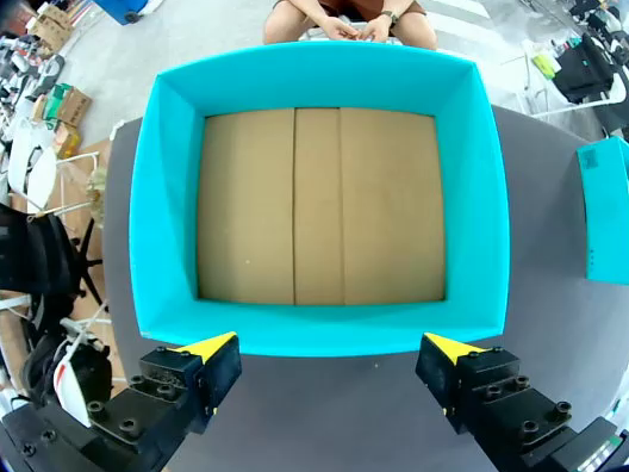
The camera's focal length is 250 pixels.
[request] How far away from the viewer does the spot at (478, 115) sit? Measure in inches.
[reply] Approximately 8.2 in
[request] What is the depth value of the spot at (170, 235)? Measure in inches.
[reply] Approximately 11.0 in
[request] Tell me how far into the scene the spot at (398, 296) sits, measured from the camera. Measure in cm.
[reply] Approximately 32.5 cm
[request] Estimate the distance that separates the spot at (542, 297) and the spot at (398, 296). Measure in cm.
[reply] Approximately 30.7 cm
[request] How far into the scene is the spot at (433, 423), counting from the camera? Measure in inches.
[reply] Approximately 12.6 in
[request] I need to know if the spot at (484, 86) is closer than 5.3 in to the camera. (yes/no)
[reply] No
